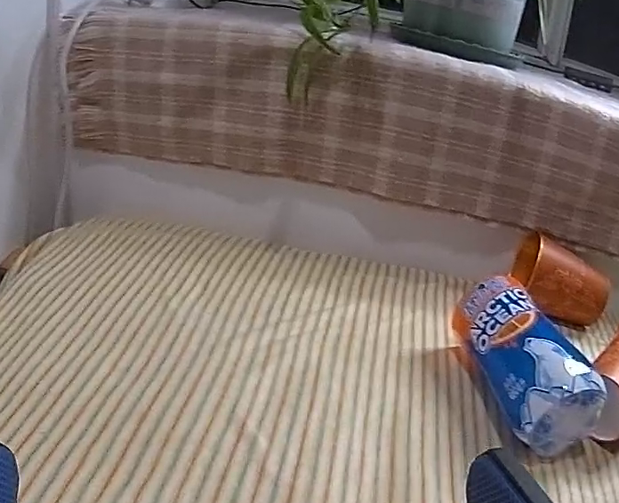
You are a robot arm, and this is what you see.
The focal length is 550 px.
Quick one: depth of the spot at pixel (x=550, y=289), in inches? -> 17.7 inches
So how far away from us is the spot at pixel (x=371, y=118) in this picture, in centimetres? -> 46.6 centimetres
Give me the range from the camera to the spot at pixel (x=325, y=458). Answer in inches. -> 11.6 inches
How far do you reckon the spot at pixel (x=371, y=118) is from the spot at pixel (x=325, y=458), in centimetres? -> 29.1 centimetres
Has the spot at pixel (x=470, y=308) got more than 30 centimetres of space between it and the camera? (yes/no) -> yes
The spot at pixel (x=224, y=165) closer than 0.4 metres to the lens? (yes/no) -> no
